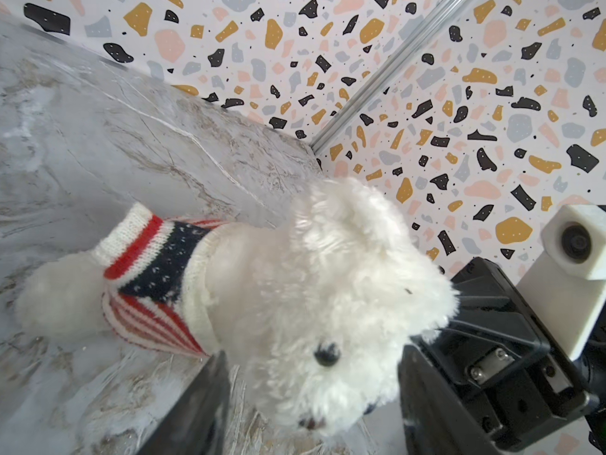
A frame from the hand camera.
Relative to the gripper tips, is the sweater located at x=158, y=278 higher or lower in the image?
higher

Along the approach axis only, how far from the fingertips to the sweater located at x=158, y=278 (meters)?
0.076 meters

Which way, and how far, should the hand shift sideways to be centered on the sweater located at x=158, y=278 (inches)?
3.4 inches left

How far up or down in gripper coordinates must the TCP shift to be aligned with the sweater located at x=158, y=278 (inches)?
1.3 inches down

